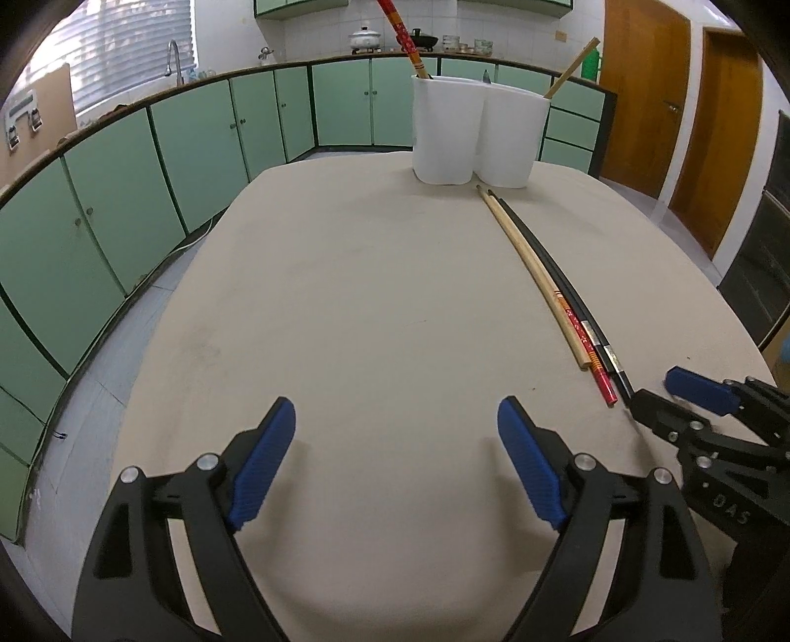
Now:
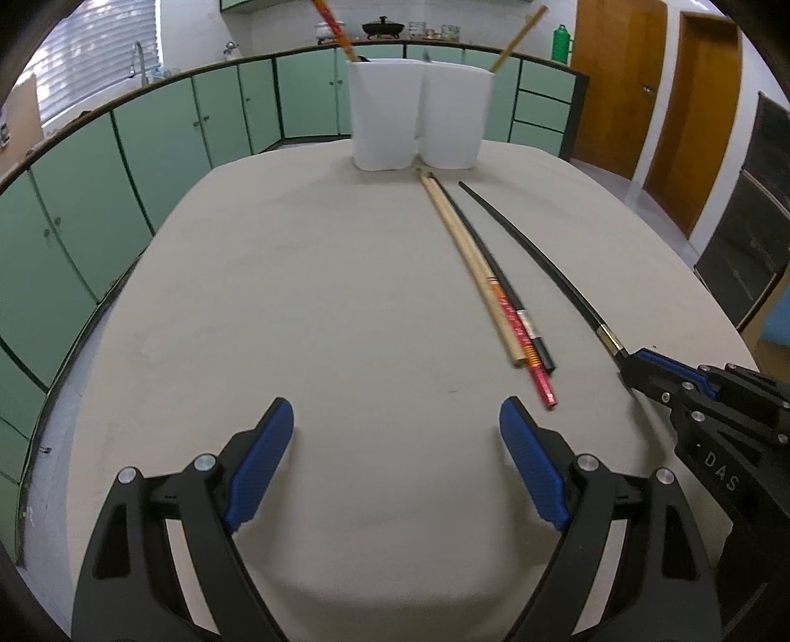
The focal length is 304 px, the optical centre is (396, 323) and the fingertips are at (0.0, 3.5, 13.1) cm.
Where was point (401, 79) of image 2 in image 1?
[465, 99]
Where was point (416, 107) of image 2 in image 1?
[478, 126]
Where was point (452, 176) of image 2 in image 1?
[507, 194]
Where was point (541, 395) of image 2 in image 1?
[603, 395]
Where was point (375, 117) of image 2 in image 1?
[439, 133]
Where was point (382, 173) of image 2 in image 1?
[443, 187]
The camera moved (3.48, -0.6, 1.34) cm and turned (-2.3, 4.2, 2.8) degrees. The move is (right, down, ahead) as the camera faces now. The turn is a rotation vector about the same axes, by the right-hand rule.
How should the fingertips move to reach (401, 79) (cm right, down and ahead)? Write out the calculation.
In image 1: (465, 99)
Lens distortion: too large to triangulate
Estimated depth: about 20.5 cm
Right of the camera: about 0.4 cm
Down from the camera: about -21.6 cm
From the fingertips = (right, down, depth) - fingertips = (0.4, -21.6, 20.5) - (0.0, 3.5, 13.1) = (0.4, -25.1, 7.4) cm
Between the fingers? no
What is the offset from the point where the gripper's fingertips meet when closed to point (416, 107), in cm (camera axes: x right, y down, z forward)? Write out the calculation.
In image 1: (478, 126)
Lens distortion: too large to triangulate
Estimated depth: about 23.7 cm
Right of the camera: about 1.9 cm
Down from the camera: about -20.7 cm
From the fingertips = (right, down, depth) - fingertips = (1.9, -20.7, 23.7) - (0.0, 3.5, 13.1) = (1.9, -24.2, 10.6) cm
Between the fingers? no
